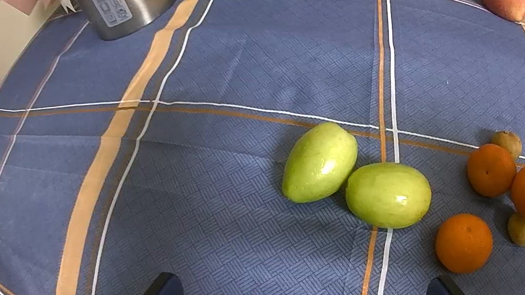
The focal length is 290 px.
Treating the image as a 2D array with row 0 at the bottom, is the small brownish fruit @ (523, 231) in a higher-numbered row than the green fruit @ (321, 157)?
no
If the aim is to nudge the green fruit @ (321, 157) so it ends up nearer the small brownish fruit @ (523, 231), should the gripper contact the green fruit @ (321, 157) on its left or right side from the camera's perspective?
left
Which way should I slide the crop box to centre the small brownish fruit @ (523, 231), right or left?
right
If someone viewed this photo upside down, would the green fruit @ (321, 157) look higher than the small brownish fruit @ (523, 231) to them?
no
